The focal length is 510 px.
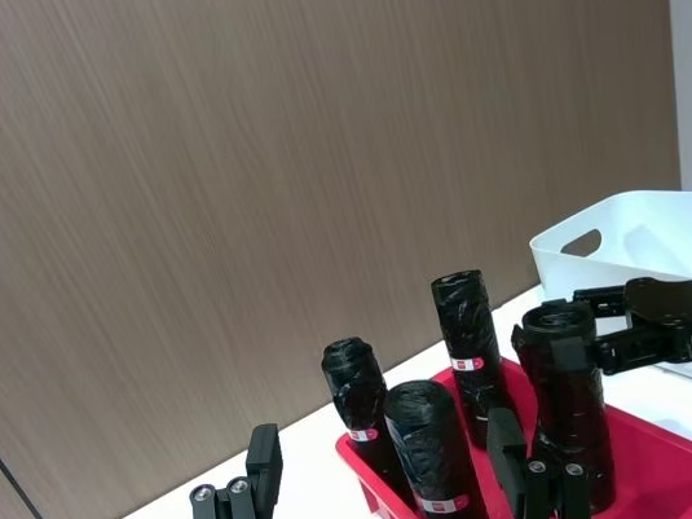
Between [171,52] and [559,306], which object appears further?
[171,52]

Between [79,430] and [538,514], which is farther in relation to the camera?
[79,430]

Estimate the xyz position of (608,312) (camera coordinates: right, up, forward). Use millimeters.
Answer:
(191, -39, 362)

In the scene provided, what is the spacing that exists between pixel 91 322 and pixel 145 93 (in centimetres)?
22.5

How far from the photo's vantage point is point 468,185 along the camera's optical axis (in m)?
0.654

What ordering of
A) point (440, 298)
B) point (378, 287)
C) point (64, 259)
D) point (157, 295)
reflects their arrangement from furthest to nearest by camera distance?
point (378, 287), point (157, 295), point (64, 259), point (440, 298)

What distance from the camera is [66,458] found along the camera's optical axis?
0.504 metres

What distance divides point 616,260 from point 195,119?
54.5 centimetres

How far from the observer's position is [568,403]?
34.3 centimetres

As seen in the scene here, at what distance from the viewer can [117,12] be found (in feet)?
1.532

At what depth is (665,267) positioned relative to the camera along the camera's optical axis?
2.088 feet

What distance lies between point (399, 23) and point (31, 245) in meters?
0.443

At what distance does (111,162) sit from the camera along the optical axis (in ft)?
1.591

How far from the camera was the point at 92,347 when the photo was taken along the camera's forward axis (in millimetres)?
500

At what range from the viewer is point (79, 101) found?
0.467 metres

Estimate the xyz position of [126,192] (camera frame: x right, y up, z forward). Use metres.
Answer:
(-0.210, 0.064, 0.494)

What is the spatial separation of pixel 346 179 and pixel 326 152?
0.038m

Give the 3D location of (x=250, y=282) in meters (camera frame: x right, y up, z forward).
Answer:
(-0.104, -0.025, 0.557)

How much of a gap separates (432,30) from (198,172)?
12.53 inches

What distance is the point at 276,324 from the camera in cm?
57.6

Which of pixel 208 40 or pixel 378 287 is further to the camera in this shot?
pixel 378 287

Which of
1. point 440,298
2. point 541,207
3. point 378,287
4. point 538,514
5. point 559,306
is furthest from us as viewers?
point 541,207
